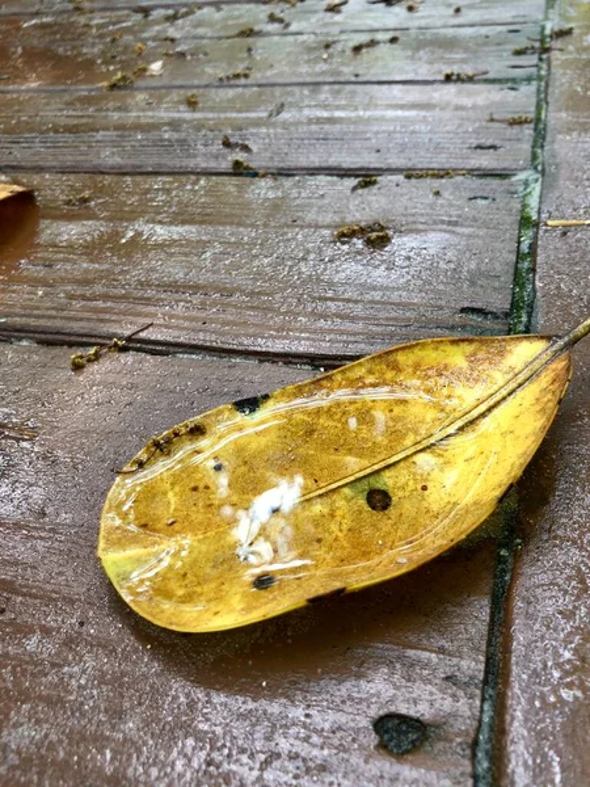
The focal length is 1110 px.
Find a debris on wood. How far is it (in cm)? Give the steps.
Pixel: (102, 349)
Edges: (70, 365), (152, 324)
Size in the image = √((152 - 70)² + (365 - 324)²) = 92 px
True size ≈ 2.2 cm
Distance = focal length · true size / size in the image = 1110 · 2.2 / 92 = 26.5 cm
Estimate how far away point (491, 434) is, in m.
0.219
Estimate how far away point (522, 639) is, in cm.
20.1
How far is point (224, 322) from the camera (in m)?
0.272
